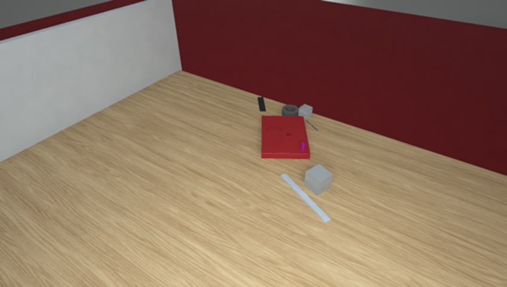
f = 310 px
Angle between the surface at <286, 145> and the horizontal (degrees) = 0
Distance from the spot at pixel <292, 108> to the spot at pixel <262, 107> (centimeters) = 9
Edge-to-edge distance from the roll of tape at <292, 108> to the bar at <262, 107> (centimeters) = 5
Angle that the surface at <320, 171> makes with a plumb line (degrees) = 90
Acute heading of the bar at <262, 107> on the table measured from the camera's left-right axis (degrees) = 86
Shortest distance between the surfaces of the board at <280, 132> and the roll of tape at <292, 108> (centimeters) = 1
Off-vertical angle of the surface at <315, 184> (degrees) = 0
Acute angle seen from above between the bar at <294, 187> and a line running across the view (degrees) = 59
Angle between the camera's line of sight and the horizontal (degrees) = 38
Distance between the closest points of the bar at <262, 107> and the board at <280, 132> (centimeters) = 5
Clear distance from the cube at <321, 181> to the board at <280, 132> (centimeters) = 7
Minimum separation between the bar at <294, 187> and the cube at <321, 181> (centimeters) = 2
